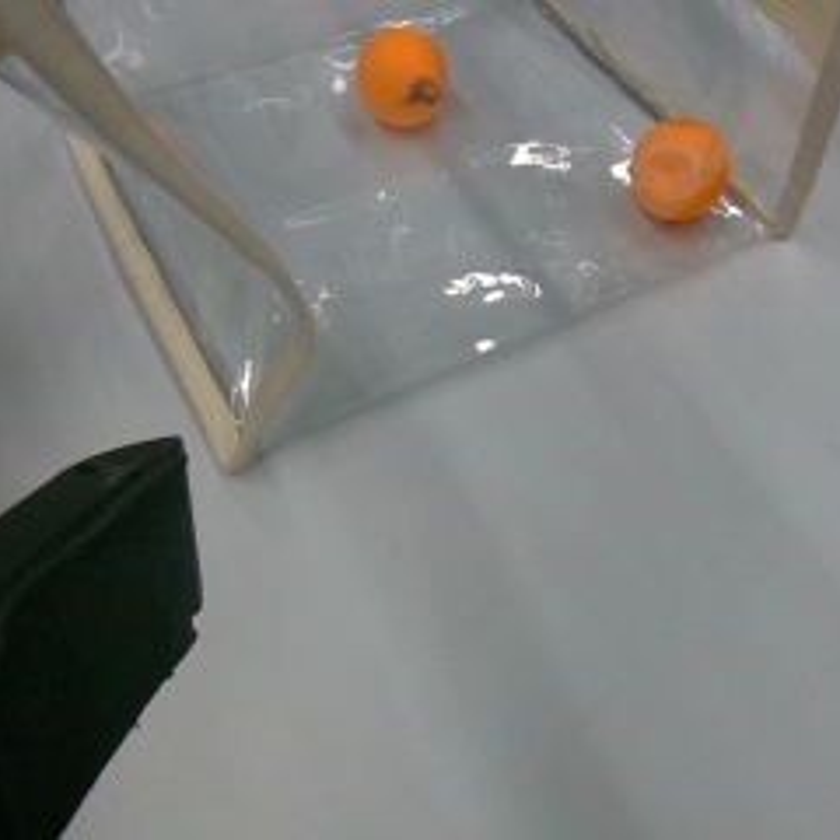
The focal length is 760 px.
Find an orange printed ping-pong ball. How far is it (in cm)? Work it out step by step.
Position in the image: (400, 64)
Edge pixels: (358, 78), (446, 78)
Apparent span = 446 − 358 = 88 px
True span ≈ 3.8 cm
Distance from the camera = focal length × true span ÷ apparent span = 760 × 3.8 ÷ 88 = 32.8 cm
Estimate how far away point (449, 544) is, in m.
0.249
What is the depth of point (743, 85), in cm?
32.5
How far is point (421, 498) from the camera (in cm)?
25.6
